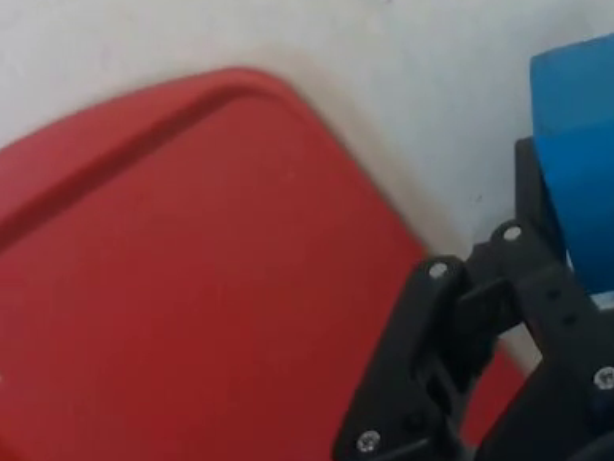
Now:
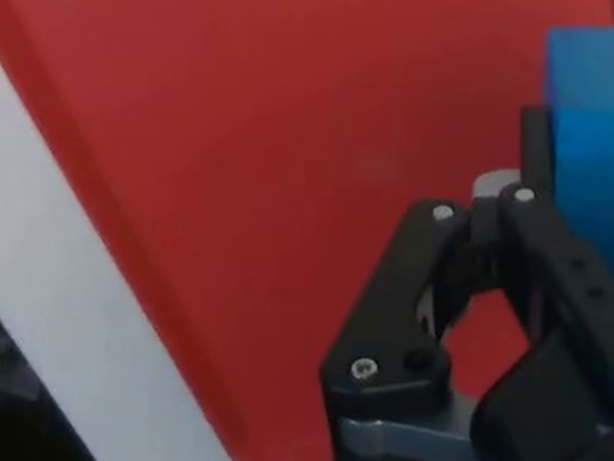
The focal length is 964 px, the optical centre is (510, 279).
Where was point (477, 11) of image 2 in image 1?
[315, 304]
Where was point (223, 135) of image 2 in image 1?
[161, 456]
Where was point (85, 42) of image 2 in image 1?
[27, 420]
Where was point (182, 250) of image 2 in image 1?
out of view
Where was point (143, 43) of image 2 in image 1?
[70, 408]
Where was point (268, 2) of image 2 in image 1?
[148, 349]
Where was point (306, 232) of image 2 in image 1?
out of view
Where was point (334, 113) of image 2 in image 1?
[239, 413]
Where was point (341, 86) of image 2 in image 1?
[234, 392]
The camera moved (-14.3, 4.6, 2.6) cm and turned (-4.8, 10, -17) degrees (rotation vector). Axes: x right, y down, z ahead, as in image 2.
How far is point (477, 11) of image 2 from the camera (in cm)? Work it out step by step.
In image 1: (315, 304)
Lens distortion: small
With the camera's turn undone = (315, 304) rotated by (4.8, -10, 17) degrees = (146, 136)
Shift in x = 146 − 477 = -331 px
Pixels from centre = 146 − 510 = -364 px
Depth = (focal length × move right − pixels from centre × move ahead) ÷ shift = (964 × (-14.3) − (-364) × 2.6) ÷ (-331) = (-13785.2 − (-946.4)) ÷ (-331) = -12838.8 ÷ (-331) = 38.8 cm
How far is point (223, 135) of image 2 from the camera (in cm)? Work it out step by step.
In image 1: (161, 456)
Lens distortion: small
With the camera's turn undone = (161, 456) rotated by (4.8, -10, 17) degrees = (-67, 242)
Shift in x = -67 − 223 = -290 px
Pixels from centre = -67 − 510 = -577 px
Depth = (focal length × move right − pixels from centre × move ahead) ÷ shift = (964 × (-14.3) − (-577) × 2.6) ÷ (-290) = (-13785.2 − (-1500.2)) ÷ (-290) = -12285 ÷ (-290) = 42.4 cm
